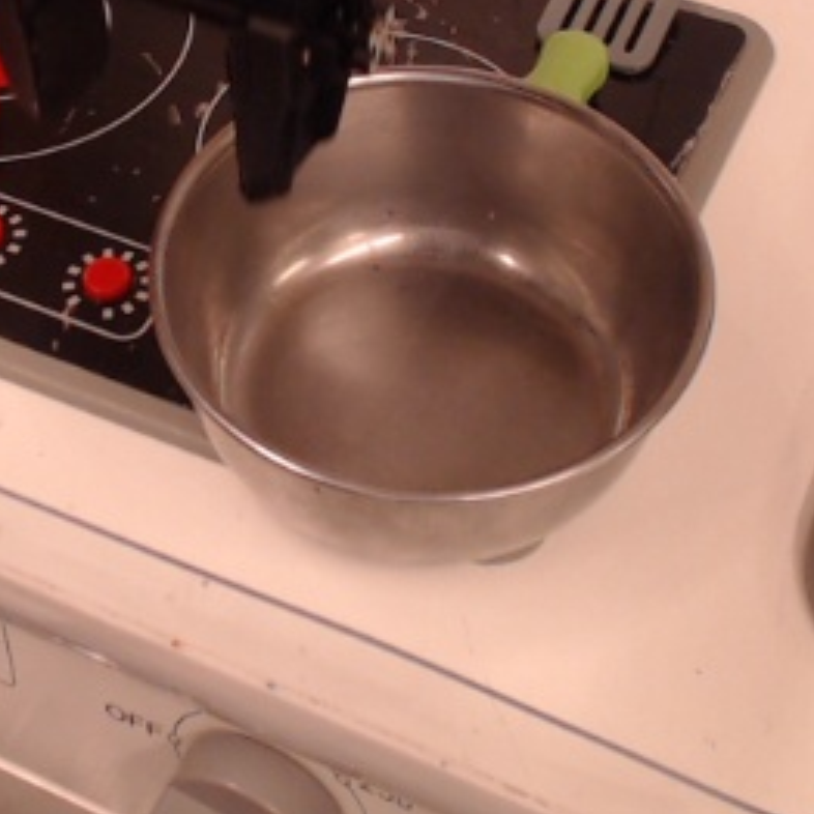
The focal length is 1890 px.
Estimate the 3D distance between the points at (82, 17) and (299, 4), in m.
0.07
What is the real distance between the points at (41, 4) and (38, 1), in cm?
0.2
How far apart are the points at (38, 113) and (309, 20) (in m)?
0.08
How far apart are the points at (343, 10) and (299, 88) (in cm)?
1.7
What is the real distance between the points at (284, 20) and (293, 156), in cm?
3.5
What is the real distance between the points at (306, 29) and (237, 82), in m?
0.02
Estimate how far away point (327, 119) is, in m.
0.39
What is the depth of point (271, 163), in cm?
37.5
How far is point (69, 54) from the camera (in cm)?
41.0
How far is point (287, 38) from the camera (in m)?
0.35
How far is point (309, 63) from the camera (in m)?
0.36
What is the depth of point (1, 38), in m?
0.39
